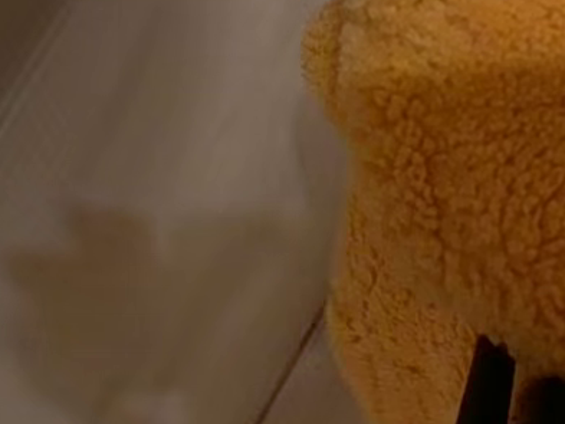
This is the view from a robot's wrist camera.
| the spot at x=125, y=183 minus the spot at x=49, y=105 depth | 2.5 centimetres |
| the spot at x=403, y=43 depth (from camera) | 9.3 centimetres |
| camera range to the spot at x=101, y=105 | 16.5 centimetres |
